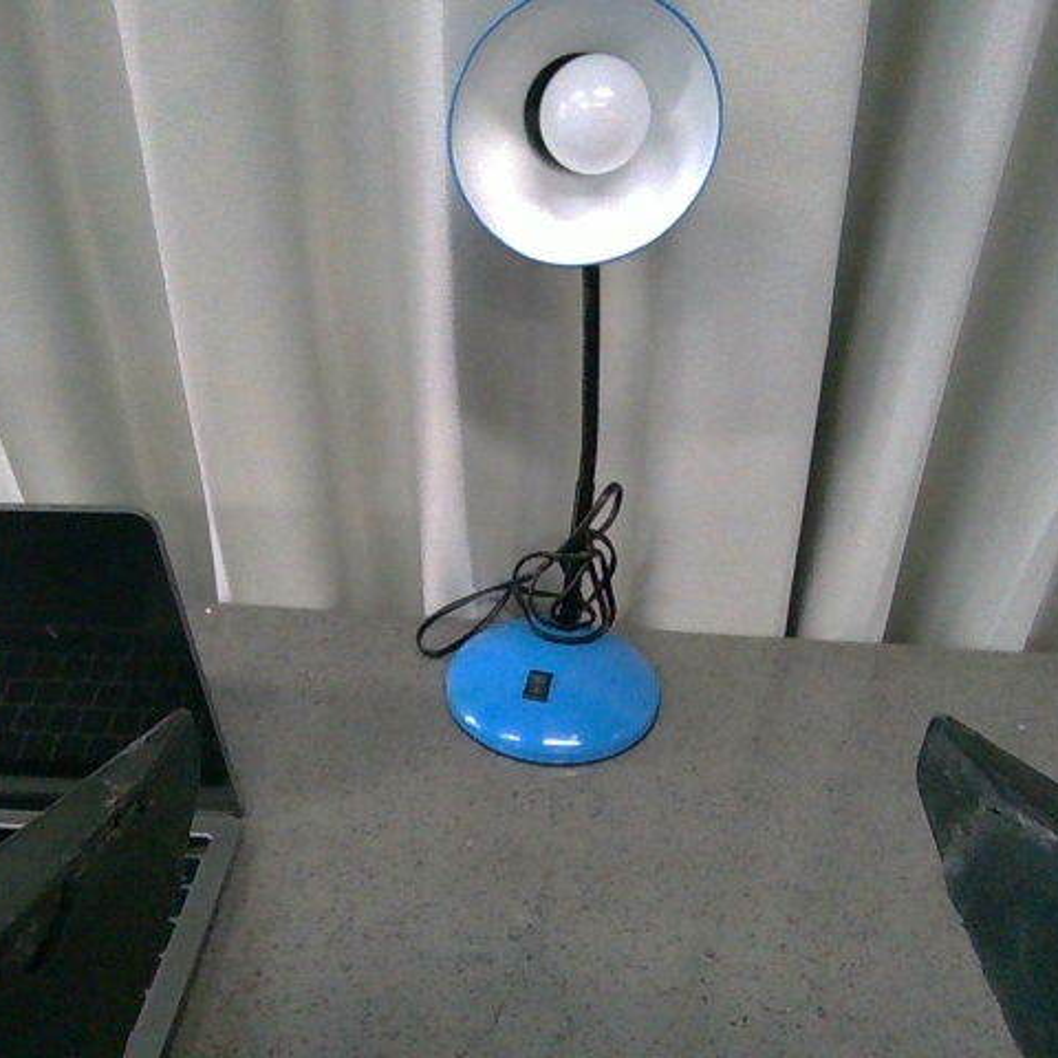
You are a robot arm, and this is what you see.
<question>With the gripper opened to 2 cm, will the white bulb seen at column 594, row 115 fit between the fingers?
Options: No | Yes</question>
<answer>No</answer>
